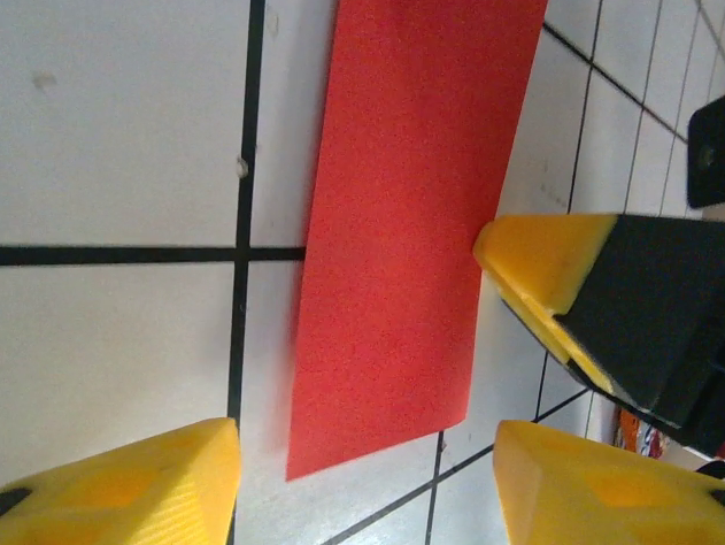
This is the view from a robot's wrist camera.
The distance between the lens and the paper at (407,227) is 0.153 meters.
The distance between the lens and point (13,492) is 0.063 meters.
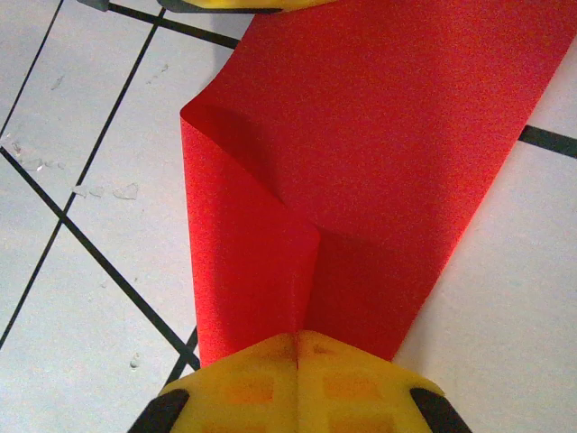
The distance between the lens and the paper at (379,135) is 0.093 meters.
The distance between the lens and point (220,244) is 0.113 meters.
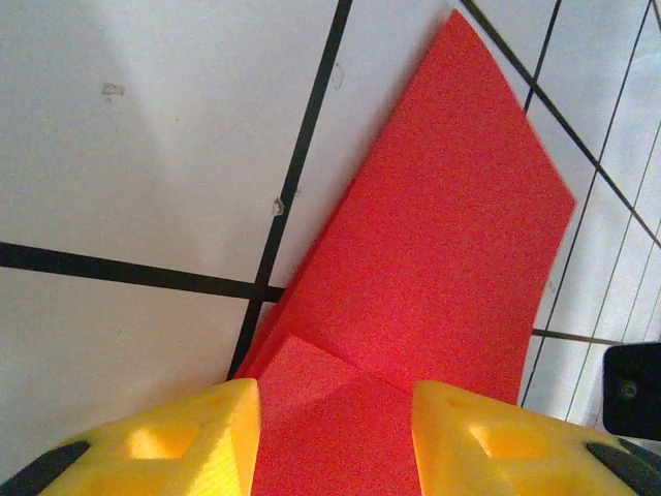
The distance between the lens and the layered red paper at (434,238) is 0.133 meters.
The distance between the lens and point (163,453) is 0.074 meters.
